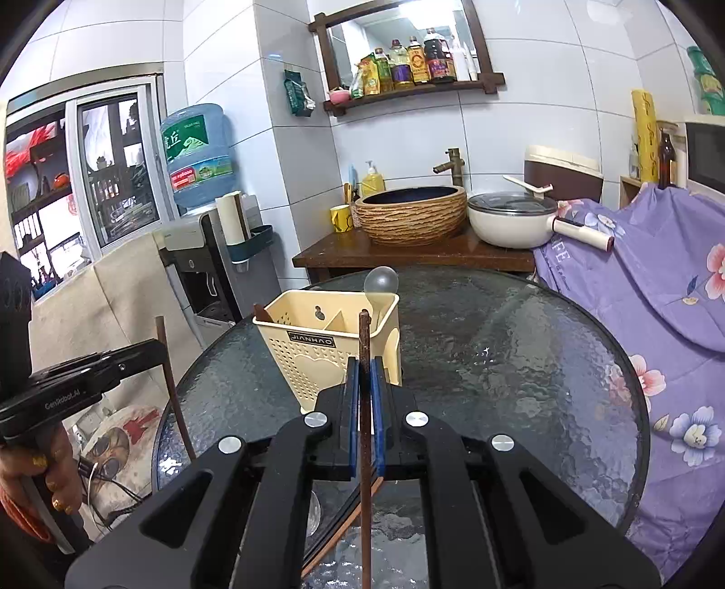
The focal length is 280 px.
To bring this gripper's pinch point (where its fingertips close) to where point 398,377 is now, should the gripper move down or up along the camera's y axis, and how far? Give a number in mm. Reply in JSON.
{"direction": "down", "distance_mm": 58}

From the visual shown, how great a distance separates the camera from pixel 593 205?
608 millimetres

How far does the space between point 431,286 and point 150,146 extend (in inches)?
49.24

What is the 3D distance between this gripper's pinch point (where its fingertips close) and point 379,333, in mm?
101

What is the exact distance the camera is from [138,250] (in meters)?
0.843

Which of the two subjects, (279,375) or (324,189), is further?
(324,189)

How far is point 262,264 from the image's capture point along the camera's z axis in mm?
1068

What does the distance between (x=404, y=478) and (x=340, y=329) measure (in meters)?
0.255

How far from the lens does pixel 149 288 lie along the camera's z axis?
895 mm

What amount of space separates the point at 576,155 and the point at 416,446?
1.042 m

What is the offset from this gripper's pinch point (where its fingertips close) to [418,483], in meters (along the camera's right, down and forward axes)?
(0.056, 0.161, 0.106)

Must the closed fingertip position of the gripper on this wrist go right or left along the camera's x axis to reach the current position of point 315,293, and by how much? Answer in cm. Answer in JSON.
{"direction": "left", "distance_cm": 5.5}

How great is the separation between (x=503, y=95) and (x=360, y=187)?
744 mm

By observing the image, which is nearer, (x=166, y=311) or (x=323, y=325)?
(x=323, y=325)

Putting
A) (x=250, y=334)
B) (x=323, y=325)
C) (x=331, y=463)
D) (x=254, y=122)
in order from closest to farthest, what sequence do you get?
(x=331, y=463) < (x=323, y=325) < (x=250, y=334) < (x=254, y=122)

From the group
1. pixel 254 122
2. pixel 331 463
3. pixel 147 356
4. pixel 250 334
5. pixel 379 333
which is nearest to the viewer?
pixel 331 463

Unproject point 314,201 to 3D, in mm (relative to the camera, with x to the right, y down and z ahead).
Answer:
(-196, -372, 1086)

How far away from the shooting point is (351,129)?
3.659 feet

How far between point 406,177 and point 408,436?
1.203 meters

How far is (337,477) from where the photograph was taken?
64 mm

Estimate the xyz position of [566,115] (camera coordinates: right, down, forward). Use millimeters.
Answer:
(800, -695, 704)

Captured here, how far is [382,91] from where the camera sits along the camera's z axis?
2.953ft

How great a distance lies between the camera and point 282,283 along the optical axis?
1.169 meters

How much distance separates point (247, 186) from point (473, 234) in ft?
2.867

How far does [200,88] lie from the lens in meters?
0.834

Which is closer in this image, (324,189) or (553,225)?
(553,225)

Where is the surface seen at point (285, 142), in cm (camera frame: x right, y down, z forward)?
(-28.3, -55.4, 89.6)
